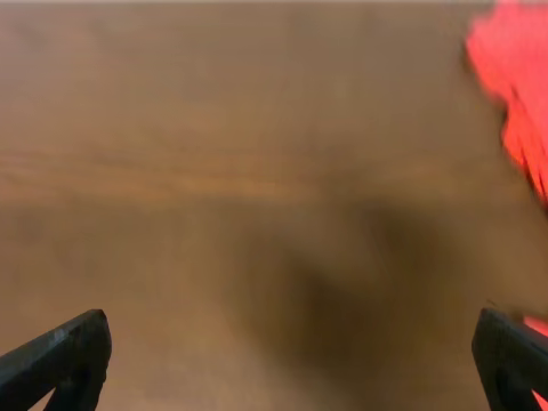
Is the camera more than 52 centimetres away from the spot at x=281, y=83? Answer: no
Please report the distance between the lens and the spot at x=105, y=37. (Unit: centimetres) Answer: approximately 45.0 centimetres
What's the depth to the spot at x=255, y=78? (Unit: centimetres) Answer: approximately 40.1 centimetres
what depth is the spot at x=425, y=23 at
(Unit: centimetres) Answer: approximately 45.3 centimetres
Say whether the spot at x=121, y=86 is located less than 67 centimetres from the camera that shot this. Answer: yes
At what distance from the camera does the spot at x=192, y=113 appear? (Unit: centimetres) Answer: approximately 37.5 centimetres
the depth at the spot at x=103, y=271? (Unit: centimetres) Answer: approximately 28.5 centimetres
